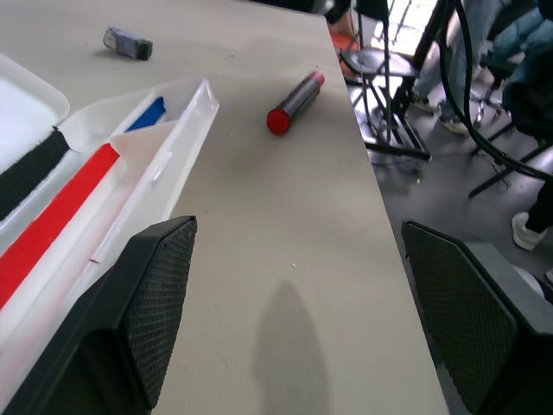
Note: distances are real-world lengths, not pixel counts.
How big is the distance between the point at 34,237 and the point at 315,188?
0.151 m

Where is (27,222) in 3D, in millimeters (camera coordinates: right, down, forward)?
(-112, 5, 155)

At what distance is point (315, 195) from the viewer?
0.707 feet

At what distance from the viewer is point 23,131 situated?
174mm

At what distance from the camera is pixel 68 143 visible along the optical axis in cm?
19.8

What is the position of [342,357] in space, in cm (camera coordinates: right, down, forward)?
(2.6, 5.6, 13.1)

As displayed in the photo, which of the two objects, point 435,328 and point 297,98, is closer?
point 435,328

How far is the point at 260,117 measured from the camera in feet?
0.942

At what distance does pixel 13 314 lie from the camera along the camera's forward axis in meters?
0.120

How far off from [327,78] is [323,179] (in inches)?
8.41

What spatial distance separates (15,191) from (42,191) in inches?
0.52

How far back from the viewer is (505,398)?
0.063 m

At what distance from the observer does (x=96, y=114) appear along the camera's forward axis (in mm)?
223

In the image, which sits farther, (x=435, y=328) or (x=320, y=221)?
(x=320, y=221)

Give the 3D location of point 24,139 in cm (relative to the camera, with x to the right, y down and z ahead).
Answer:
(-12.6, -3.6, 17.2)

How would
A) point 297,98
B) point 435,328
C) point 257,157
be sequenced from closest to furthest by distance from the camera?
point 435,328, point 257,157, point 297,98

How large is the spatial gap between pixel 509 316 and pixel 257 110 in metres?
0.264

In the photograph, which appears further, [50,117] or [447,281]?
[50,117]

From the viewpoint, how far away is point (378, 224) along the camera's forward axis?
0.205 m

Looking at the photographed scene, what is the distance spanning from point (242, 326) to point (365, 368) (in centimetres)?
4.9

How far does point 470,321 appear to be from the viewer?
0.232 feet

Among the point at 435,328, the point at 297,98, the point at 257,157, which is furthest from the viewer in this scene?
the point at 297,98

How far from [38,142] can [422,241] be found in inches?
7.44
